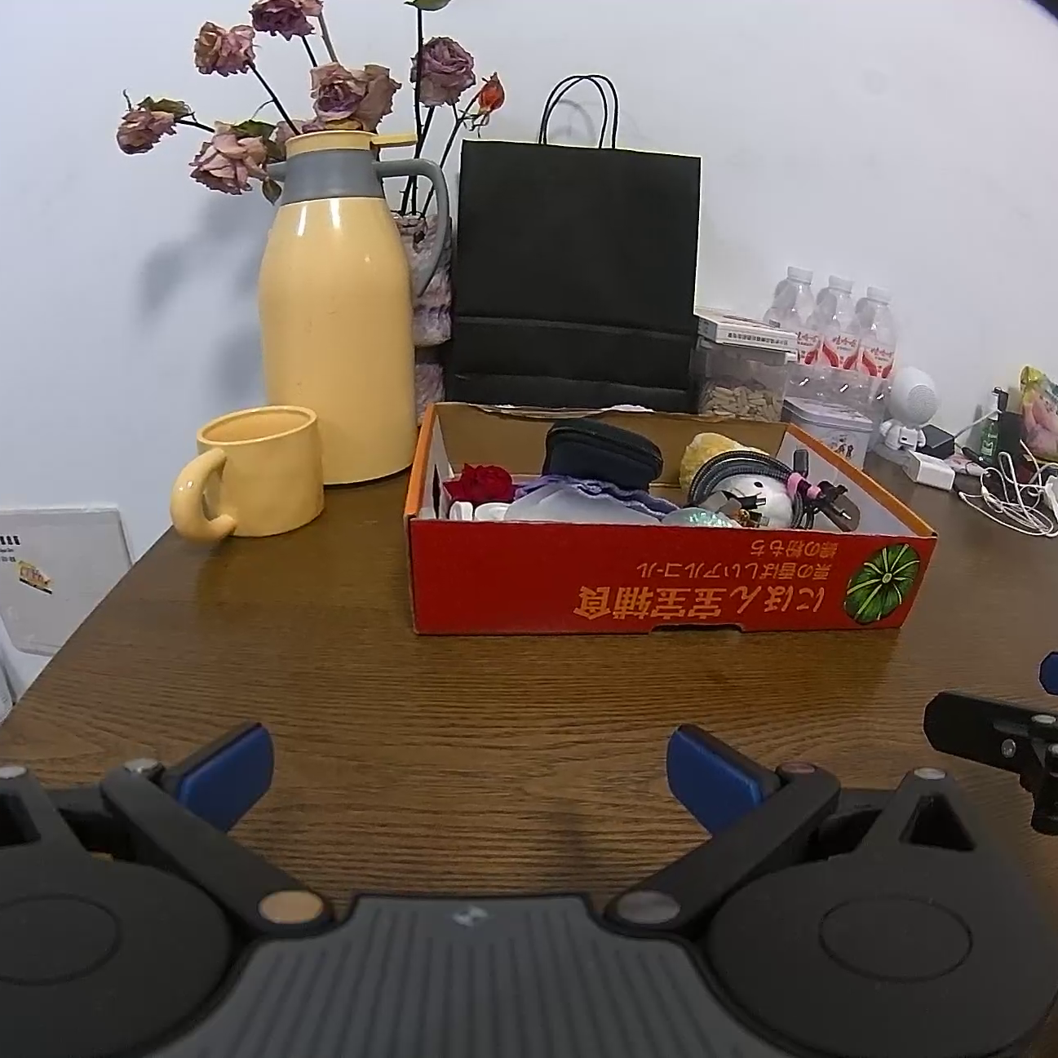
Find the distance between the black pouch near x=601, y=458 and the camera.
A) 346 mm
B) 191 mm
A

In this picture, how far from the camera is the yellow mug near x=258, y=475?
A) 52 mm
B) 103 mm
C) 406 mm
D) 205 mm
C

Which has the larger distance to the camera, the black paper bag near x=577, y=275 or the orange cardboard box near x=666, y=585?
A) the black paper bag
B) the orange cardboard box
A

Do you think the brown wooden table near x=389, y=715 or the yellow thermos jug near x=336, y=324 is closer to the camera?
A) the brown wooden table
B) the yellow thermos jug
A

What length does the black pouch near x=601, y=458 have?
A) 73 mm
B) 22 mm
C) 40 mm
A

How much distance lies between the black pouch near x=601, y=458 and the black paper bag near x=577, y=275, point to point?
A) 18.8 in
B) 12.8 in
B

